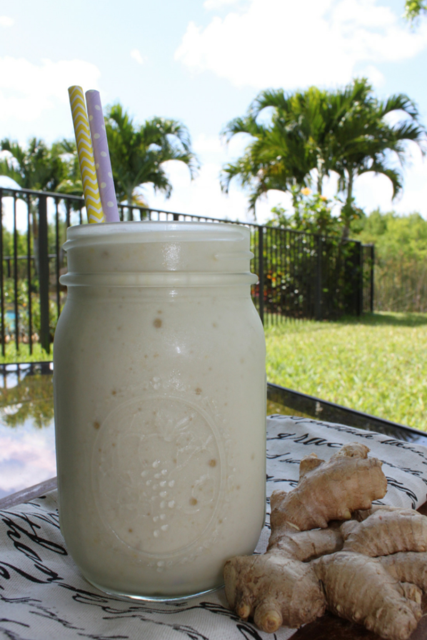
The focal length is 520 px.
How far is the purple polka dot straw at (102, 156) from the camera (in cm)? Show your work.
Opposite edges: (91, 90), (111, 221)
Real span ≈ 5.4 cm
Span in the image = sqrt((111 - 91)^2 + (221 - 90)^2) = 133 px
Depth = focal length * real span / span in the image = 520 * 5.4 / 133 = 21.1 cm
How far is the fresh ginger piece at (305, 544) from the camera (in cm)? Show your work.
Opposite edges: (267, 552), (340, 533)
Real span ≈ 2.7 cm
Span in the image = sqrt((340 - 267)^2 + (552 - 533)^2) = 75 px
Depth = focal length * real span / span in the image = 520 * 2.7 / 75 = 18.7 cm
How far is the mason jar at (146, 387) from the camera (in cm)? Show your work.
Opposite edges: (160, 223), (158, 598)
Real span ≈ 12.9 cm
Span in the image = sqrt((160 - 158)^2 + (598 - 223)^2) = 375 px
Depth = focal length * real span / span in the image = 520 * 12.9 / 375 = 17.9 cm
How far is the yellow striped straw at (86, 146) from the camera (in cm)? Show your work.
Opposite edges: (75, 85), (96, 222)
Real span ≈ 5.5 cm
Span in the image = sqrt((96 - 75)^2 + (222 - 85)^2) = 139 px
Depth = focal length * real span / span in the image = 520 * 5.5 / 139 = 20.6 cm
